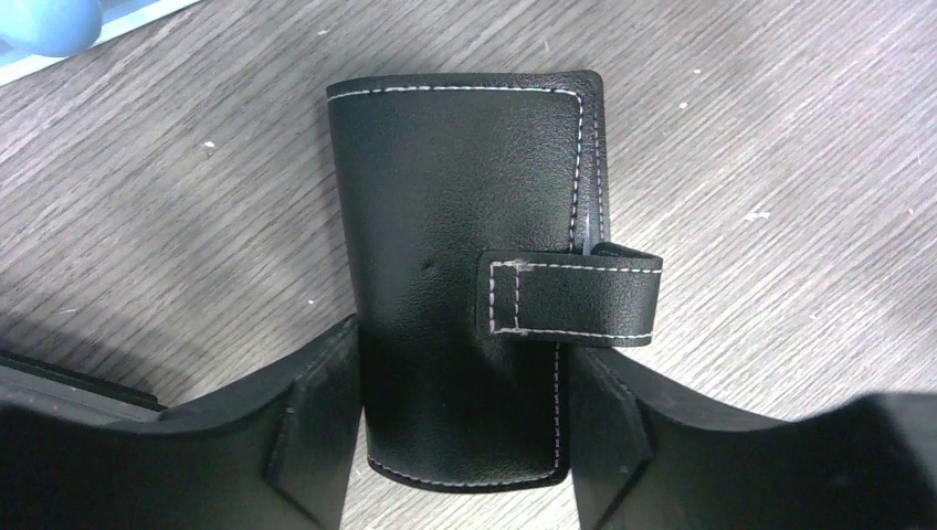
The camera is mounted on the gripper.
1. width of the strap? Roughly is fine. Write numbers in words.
two centimetres
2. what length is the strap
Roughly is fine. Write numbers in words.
four centimetres
